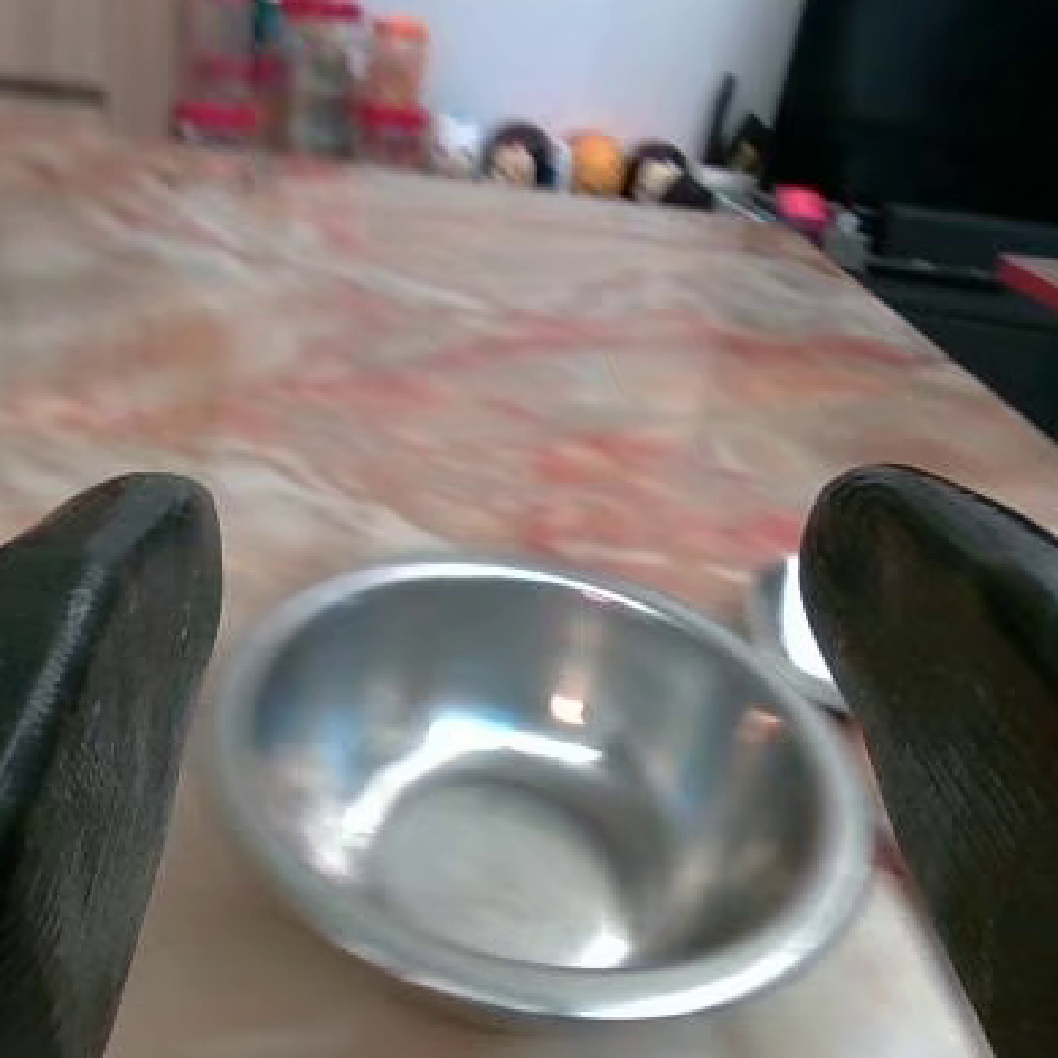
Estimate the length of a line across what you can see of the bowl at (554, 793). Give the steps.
Physical span ≈ 11.6 cm
Edge pixels: (215, 745), (868, 838)
Span in pixels = √((868 − 215)² + (838 − 745)²) = 660 px
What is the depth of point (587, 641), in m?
0.263
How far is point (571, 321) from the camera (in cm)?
61.5
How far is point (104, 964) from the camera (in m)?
0.071
